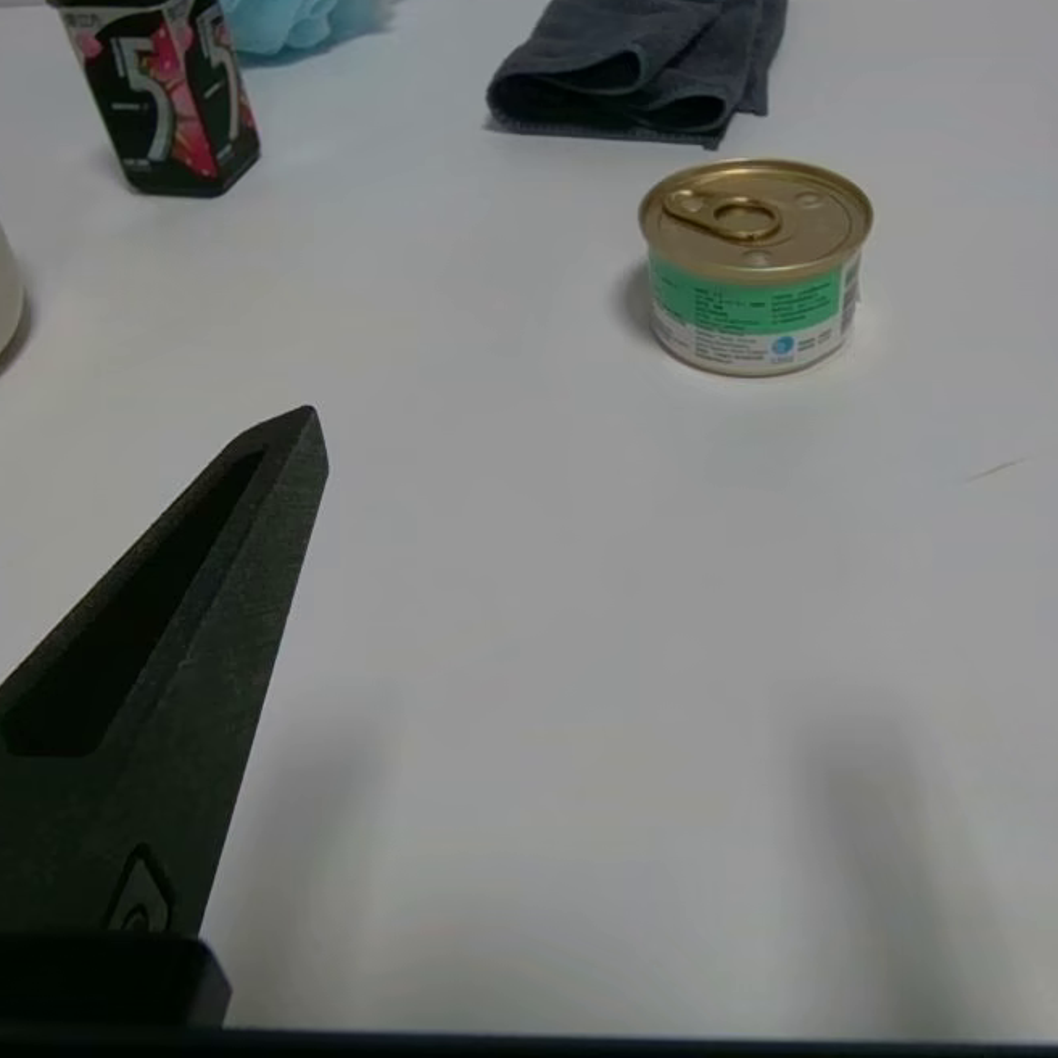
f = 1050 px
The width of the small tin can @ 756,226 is 6.0 centimetres.
